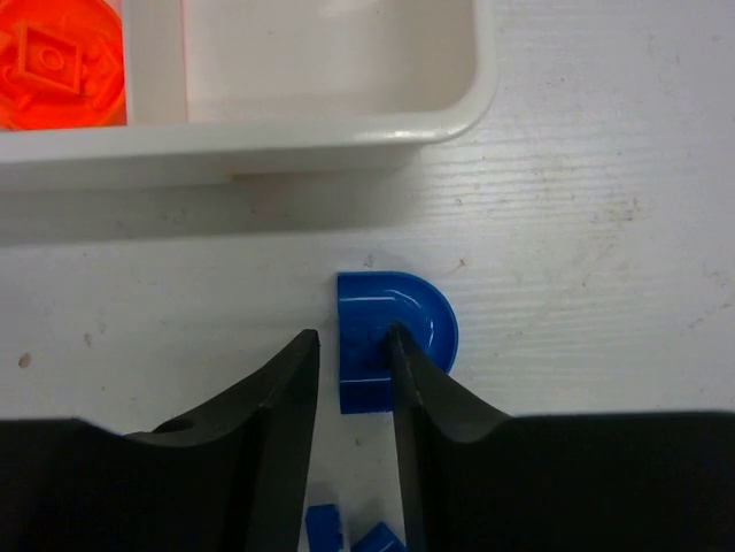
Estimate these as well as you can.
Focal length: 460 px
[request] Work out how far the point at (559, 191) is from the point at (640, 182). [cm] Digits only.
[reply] 2.9
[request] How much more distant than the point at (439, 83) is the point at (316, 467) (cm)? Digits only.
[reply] 3.2
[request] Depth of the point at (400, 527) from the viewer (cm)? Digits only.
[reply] 16.2
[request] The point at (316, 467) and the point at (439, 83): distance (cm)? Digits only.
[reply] 13.3
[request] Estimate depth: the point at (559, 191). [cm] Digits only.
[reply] 15.9
